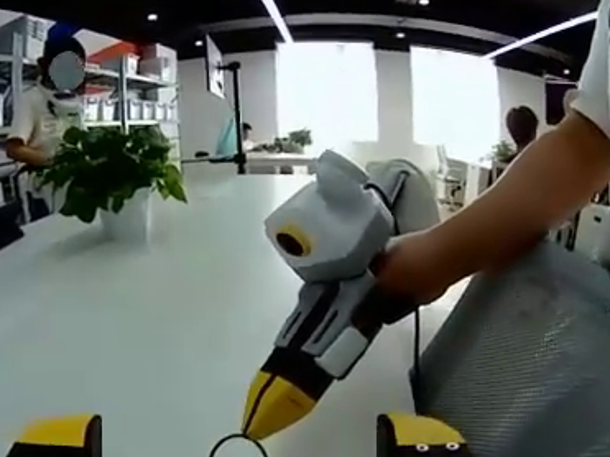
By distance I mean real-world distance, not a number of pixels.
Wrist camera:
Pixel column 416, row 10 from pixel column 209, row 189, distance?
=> 4.57 meters
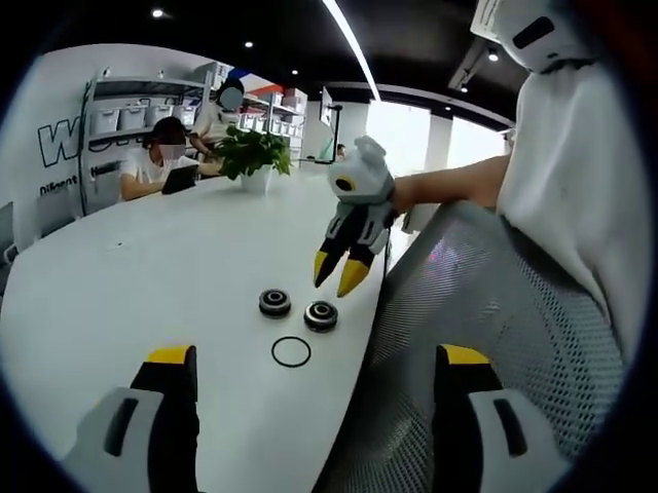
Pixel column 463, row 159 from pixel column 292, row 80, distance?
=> 4.72 meters
